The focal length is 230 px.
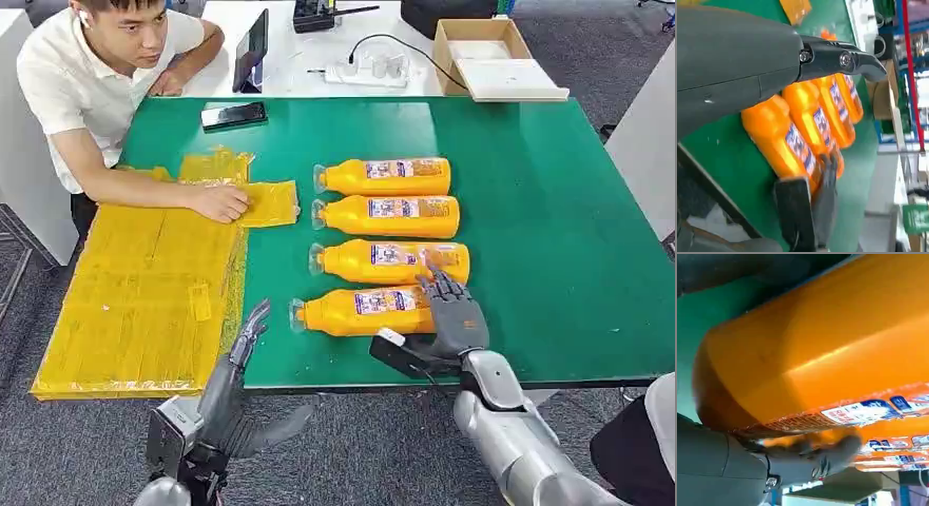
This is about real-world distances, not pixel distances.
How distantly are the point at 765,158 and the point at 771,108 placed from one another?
4.45 inches

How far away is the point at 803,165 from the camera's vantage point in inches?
15.96

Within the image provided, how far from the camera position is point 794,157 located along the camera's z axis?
388 mm

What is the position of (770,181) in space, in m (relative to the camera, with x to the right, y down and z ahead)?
(-0.059, 0.103, 0.428)

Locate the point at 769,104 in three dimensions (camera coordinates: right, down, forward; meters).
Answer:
(-0.050, -0.032, 0.353)

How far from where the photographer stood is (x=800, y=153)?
0.404 metres

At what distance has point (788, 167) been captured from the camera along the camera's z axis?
1.268 feet

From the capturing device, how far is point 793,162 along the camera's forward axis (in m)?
0.386

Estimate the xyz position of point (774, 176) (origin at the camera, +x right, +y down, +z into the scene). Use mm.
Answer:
(-52, 97, 439)

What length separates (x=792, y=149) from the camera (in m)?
0.385

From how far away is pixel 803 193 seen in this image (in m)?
0.352

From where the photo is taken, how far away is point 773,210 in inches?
16.86

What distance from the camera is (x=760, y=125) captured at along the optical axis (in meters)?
0.348
